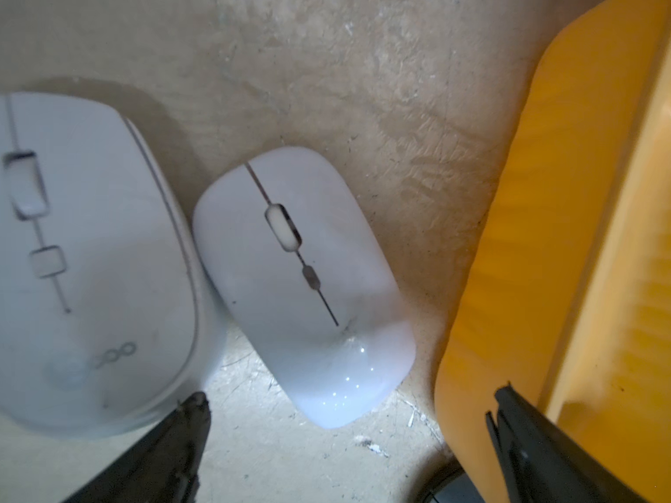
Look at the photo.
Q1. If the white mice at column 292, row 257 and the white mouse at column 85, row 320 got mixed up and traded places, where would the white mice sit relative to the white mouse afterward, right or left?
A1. left

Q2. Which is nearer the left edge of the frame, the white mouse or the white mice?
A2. the white mouse

